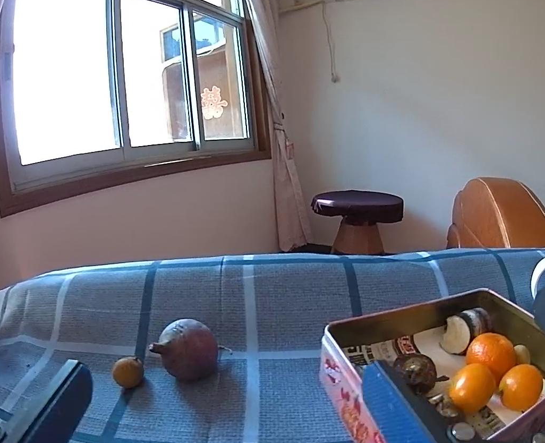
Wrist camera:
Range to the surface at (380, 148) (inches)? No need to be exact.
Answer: 92 inches
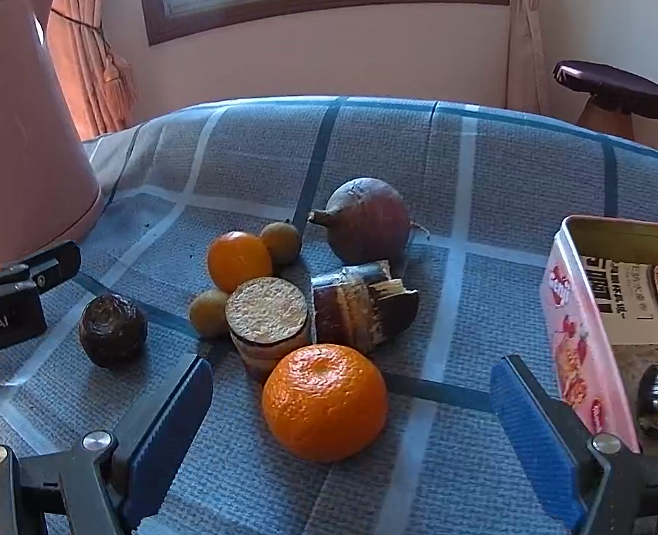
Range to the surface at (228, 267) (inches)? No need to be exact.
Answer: 8 inches
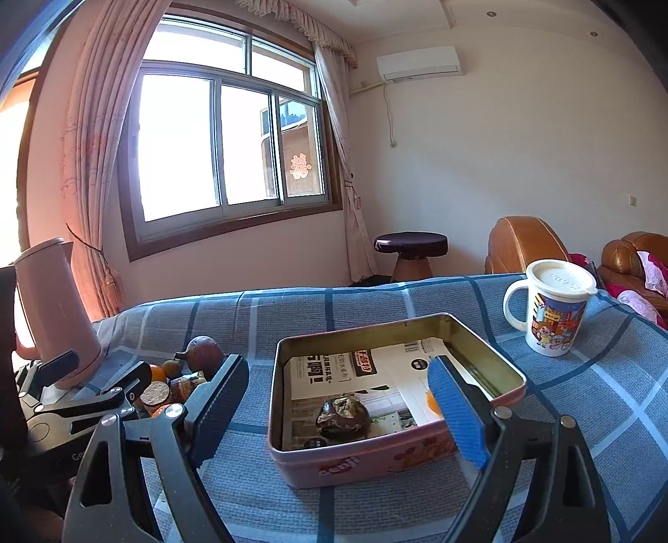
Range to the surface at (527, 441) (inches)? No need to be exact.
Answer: 2 inches
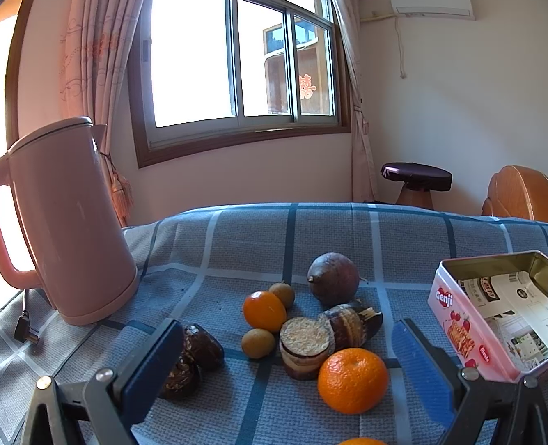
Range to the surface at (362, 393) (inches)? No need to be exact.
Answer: 5 inches
